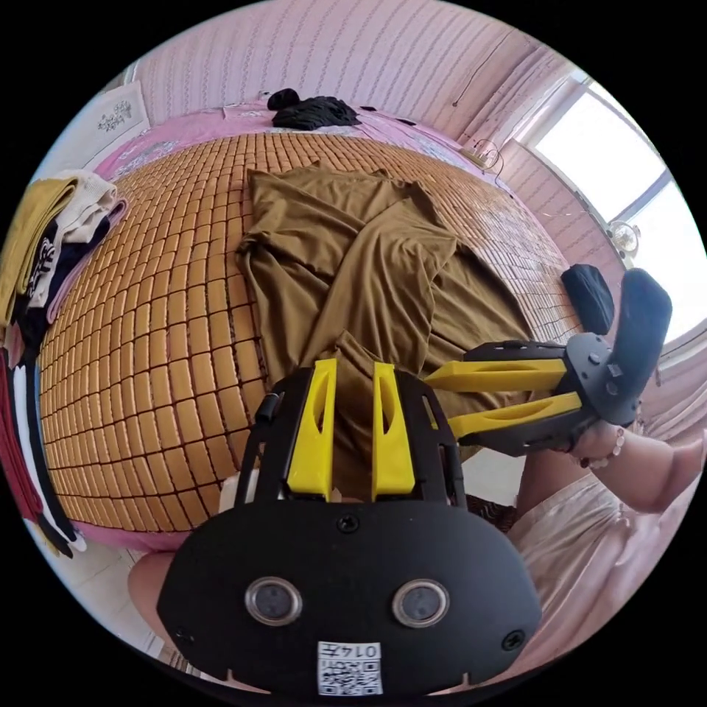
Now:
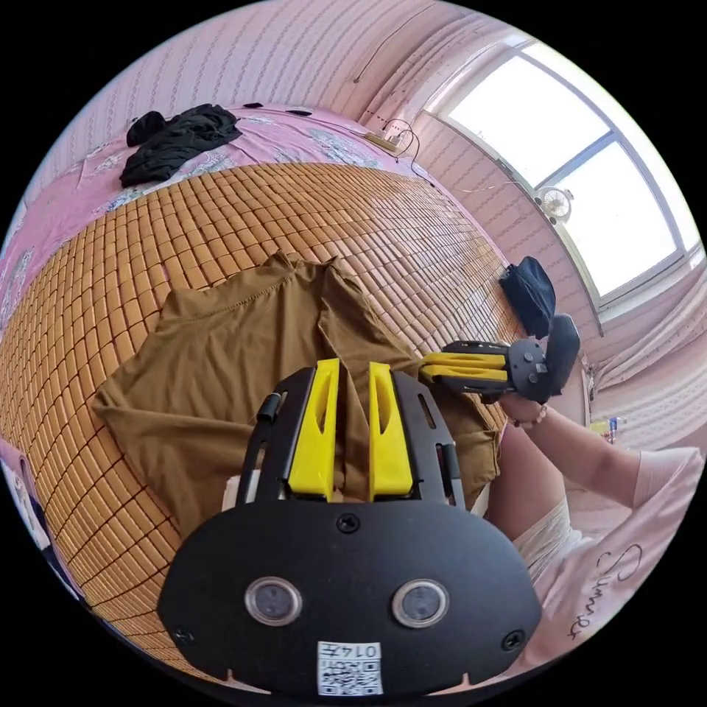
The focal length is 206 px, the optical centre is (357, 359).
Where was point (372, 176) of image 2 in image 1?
[458, 171]
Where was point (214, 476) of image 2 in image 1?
[300, 222]
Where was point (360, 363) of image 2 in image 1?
[425, 228]
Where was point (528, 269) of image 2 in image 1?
[588, 272]
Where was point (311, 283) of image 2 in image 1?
[401, 189]
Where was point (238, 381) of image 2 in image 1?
[342, 200]
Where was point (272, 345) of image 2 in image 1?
[369, 198]
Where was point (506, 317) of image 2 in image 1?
[562, 300]
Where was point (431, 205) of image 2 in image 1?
[506, 204]
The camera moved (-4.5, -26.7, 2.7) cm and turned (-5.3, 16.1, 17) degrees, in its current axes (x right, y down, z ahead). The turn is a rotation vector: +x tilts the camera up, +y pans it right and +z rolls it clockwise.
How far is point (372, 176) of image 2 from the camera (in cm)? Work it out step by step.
In image 1: (458, 171)
Lens distortion: too large to triangulate
Depth ≈ 49.9 cm
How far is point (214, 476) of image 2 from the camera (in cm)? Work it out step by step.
In image 1: (300, 222)
Lens distortion: too large to triangulate
Depth ≈ 14.9 cm
